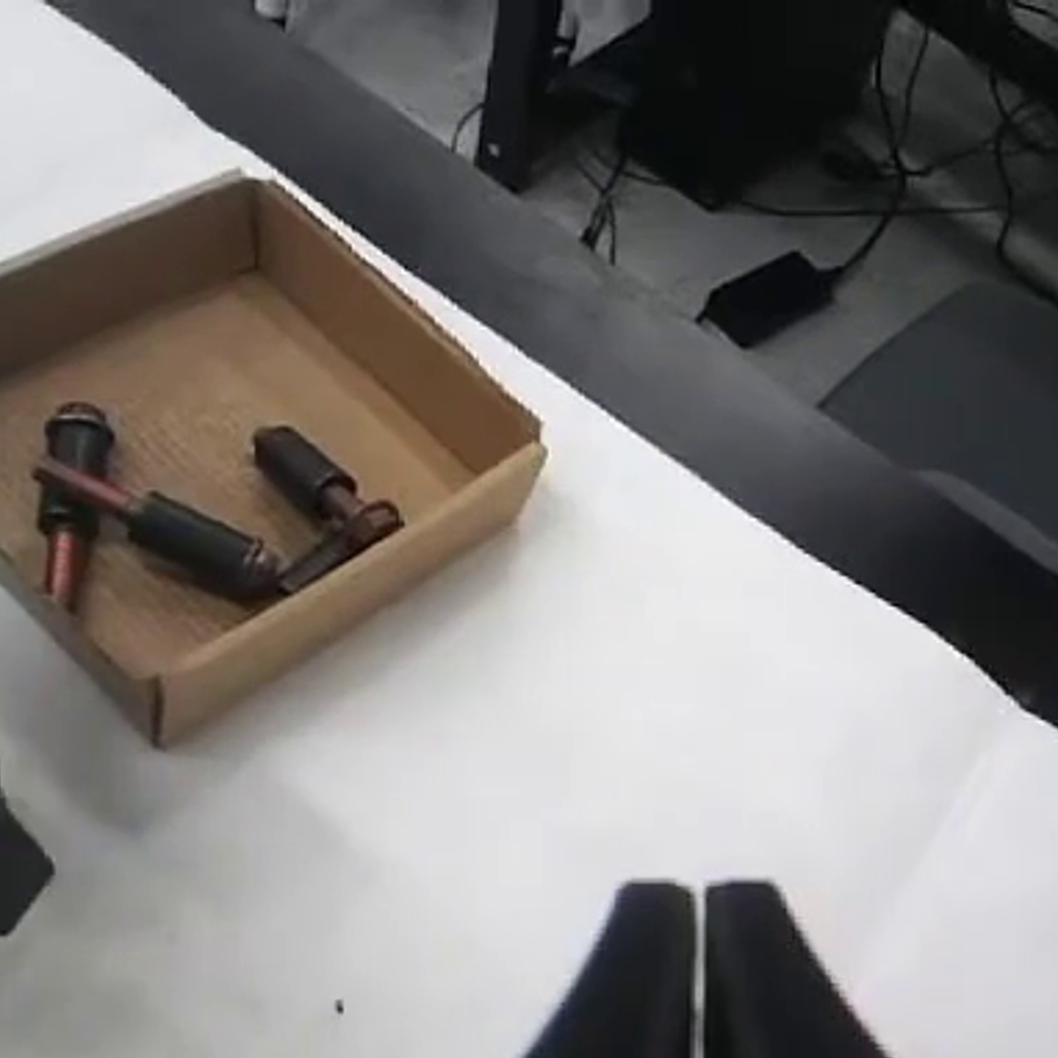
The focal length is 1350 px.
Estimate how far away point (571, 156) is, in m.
1.728
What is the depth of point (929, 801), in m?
0.468
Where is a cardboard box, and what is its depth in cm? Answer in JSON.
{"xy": [214, 317], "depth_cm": 49.3}
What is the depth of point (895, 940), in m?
0.436
